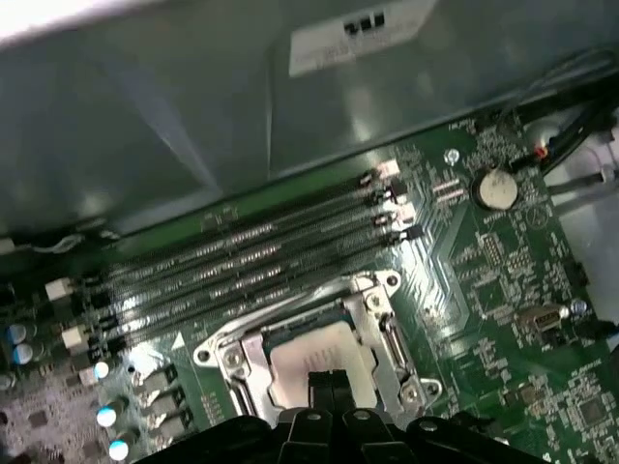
### The coin battery @ [496, 188] to the cpu cover @ [389, 333], how far? Use centimetres.
Measured in 3D, the distance from the coin battery @ [496, 188] to the cpu cover @ [389, 333] is 8.9 cm.

### distance camera the cpu cover @ [389, 333]
Use centimetres.
The depth of the cpu cover @ [389, 333] is 17.7 cm.

### Tell me if the case wall @ [193, 107] is nearer to the camera than 10 cm. Return a boolean.
True

### The surface at [555, 31] or the surface at [515, 207], farther from camera?
Ranking the surface at [555, 31] and the surface at [515, 207] by depth, the farther comes out as the surface at [515, 207].

### Say the depth of the coin battery @ [496, 188]. Use centimetres.
Seen from the camera, the coin battery @ [496, 188] lies at a depth of 18.8 cm.

### How far off is the surface at [280, 224] from whoever took this picture? Use centimetres.
The picture puts the surface at [280, 224] at a depth of 18.0 cm.

### How far away from the viewer does the surface at [366, 273] sit? Use centimetres.
In camera coordinates, the surface at [366, 273] has a depth of 18.2 cm.

### Guess how far the surface at [383, 181] is from the lens. Use centimetres.
The distance from the camera to the surface at [383, 181] is 17.2 cm.

